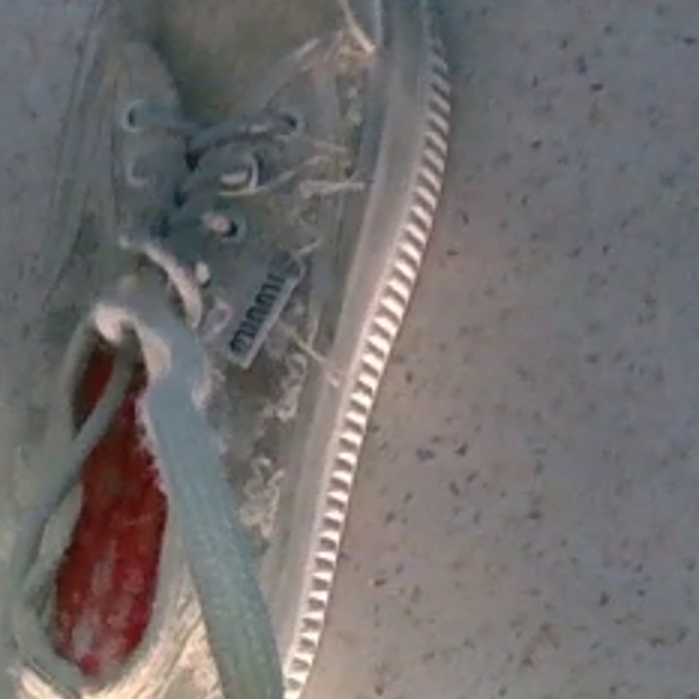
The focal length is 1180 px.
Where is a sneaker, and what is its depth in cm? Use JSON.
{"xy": [259, 106], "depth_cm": 29.0}
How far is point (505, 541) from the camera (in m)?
0.297
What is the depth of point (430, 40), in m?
0.306
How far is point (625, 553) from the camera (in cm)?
28.8
